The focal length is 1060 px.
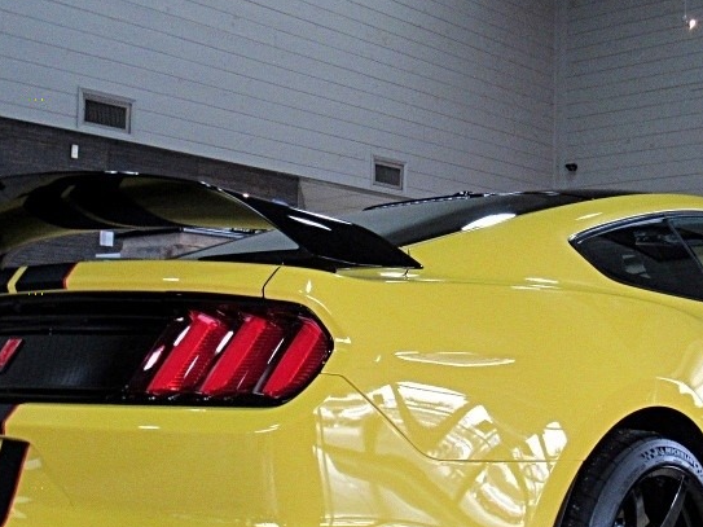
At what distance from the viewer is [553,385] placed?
5.78 feet

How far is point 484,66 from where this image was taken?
13.3 meters

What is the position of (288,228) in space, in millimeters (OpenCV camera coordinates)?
(-96, -52, 1637)

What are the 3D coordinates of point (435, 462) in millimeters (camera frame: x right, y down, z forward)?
(128, 304, 1595)

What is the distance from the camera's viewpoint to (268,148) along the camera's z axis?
10746 millimetres

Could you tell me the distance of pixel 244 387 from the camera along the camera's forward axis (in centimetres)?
155

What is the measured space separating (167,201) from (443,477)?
0.69 m

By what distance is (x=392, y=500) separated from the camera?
155cm

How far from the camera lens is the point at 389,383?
1.57m

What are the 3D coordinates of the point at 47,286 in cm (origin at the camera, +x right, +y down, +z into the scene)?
(-50, 4, 180)

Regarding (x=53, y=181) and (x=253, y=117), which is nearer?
(x=53, y=181)

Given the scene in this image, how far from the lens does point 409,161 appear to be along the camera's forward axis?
39.8ft

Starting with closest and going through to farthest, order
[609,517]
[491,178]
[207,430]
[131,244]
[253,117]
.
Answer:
[207,430] < [609,517] < [131,244] < [253,117] < [491,178]

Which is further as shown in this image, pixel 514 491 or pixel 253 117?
pixel 253 117

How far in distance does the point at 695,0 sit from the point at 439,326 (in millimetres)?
12865

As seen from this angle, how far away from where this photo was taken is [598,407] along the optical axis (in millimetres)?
1822

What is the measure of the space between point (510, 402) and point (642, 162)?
1261 centimetres

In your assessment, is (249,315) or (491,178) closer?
(249,315)

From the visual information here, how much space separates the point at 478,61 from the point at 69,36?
5.63m

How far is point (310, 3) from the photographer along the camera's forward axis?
36.6 ft

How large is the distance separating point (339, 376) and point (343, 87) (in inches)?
398

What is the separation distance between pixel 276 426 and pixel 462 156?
1153cm

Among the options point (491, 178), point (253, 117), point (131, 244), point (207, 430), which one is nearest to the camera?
point (207, 430)
